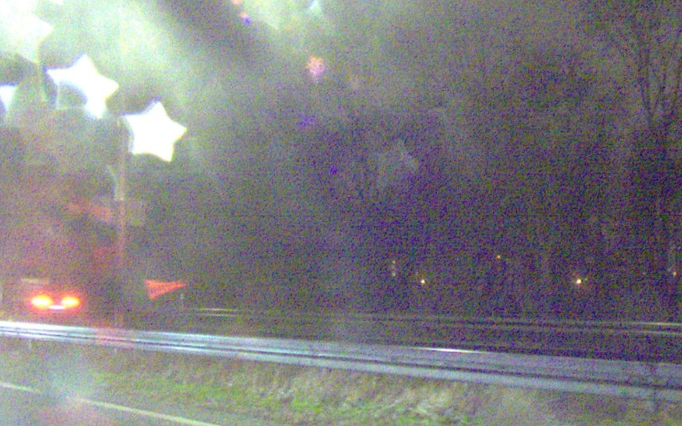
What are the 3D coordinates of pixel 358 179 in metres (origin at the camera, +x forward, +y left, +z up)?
(47.59, -1.24, 2.05)

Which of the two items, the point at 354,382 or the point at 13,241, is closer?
the point at 354,382

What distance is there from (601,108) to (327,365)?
58.1ft

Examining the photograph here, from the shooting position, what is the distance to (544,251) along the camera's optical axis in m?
23.5

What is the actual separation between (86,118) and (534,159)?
32.4 metres

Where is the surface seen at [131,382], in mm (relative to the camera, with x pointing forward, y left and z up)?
(10373, 2874, -2281)

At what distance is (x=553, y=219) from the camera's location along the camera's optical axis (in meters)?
22.5

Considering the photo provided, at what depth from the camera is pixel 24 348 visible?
587 inches

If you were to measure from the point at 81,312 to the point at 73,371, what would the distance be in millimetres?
18861

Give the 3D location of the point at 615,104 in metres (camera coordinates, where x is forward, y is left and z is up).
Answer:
(22.76, -8.49, 3.25)

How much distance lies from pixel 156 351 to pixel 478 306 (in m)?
14.5

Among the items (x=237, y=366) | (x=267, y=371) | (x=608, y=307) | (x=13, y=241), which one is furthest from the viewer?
(x=13, y=241)

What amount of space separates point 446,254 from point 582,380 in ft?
74.8

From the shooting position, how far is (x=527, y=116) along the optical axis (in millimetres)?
21614

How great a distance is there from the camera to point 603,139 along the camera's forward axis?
2480 cm

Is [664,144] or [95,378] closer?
[95,378]

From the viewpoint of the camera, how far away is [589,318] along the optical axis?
20394mm

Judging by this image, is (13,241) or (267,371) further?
(13,241)

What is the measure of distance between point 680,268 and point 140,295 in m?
25.9

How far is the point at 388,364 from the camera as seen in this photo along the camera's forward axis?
7.69 metres

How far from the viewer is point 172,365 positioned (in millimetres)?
10870

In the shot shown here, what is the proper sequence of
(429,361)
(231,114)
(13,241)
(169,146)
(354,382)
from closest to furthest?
1. (429,361)
2. (354,382)
3. (231,114)
4. (13,241)
5. (169,146)

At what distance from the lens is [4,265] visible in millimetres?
45636
